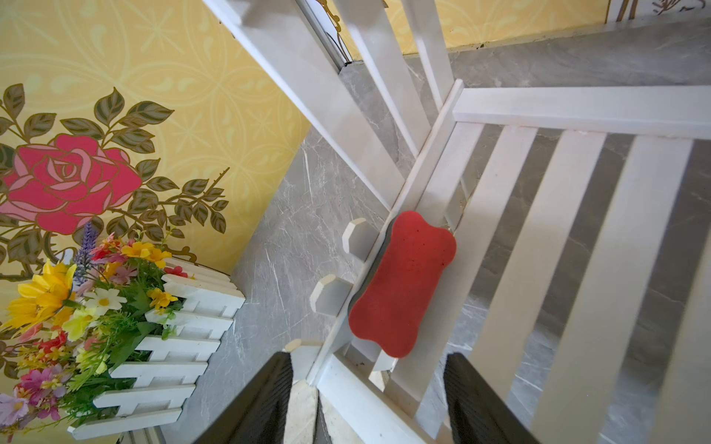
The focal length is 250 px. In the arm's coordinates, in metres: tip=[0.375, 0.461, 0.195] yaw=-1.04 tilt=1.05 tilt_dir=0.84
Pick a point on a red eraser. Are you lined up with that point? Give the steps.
Red eraser: pixel (386, 315)
Going straight down, the gripper lands at: (412, 368)
Error right in the picture ≈ -0.005 m
Error up in the picture ≈ 0.024 m
Picture right, in the arm's axes = (cos(yaw), sin(yaw)) = (cos(-1.04), sin(-1.04)) = (0.506, -0.862)
Picture up, in the arm's axes = (-sin(yaw), cos(yaw)) = (0.862, 0.506)
Move = error right × picture right + error up × picture up = -0.005 × (0.506, -0.862) + 0.024 × (0.862, 0.506) = (0.018, 0.016) m
Goal = tip + move = (0.375, 0.461) + (0.018, 0.016) = (0.393, 0.477) m
Length of the move = √(0.018² + 0.016²) = 0.024 m
Lined up (within 0.02 m)? 0.024 ≥ 0.02, so no
